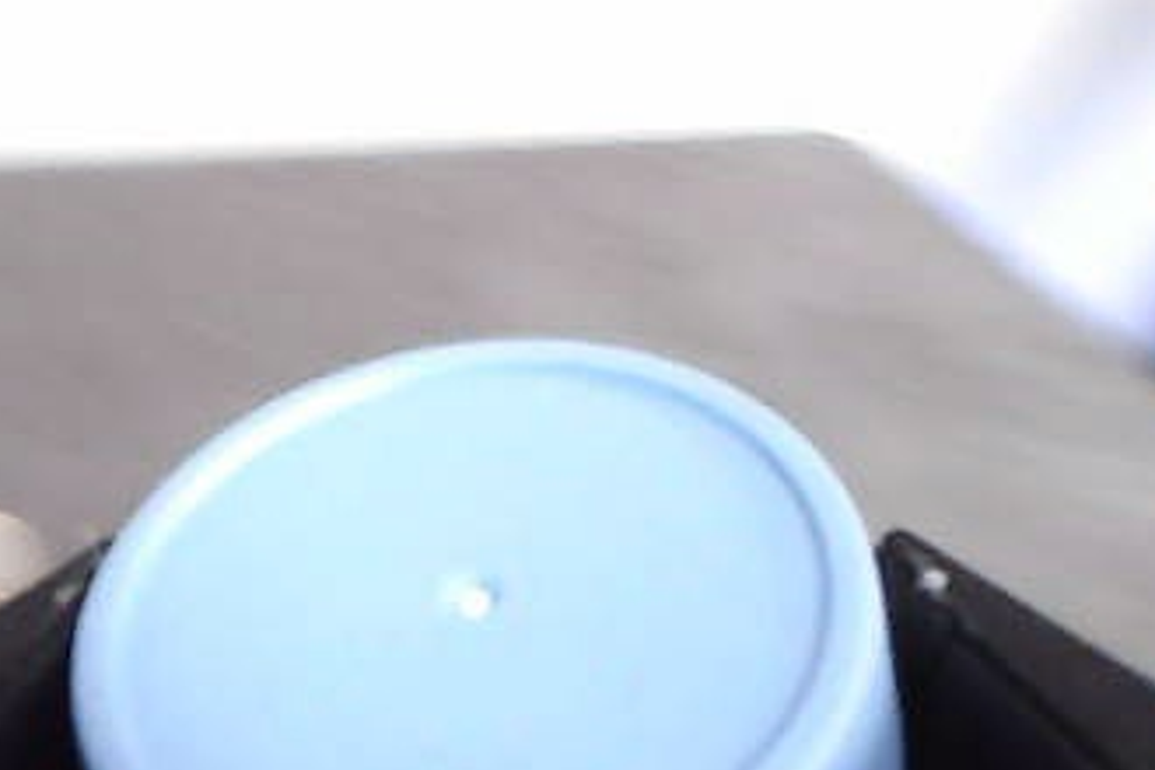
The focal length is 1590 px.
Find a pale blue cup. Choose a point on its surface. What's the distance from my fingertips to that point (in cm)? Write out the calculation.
Where the fingertips would meet: at (501, 589), depth ≈ 13.3 cm
Pale blue cup: at (488, 694), depth ≈ 9.8 cm
Ahead = object depth − fingertip depth = 9.8 − 13.3 = -3.5 cm
Right of the fingertips ≈ -0.1 cm
Down from the fingertips ≈ -0.1 cm
Distance = √(ahead² + right² + down²) = √((-3.5)² + (-0.1)² + (-0.1)²) = 3.5 cm
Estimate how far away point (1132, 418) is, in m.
0.894
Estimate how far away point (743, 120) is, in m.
1.019
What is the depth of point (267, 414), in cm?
12.0
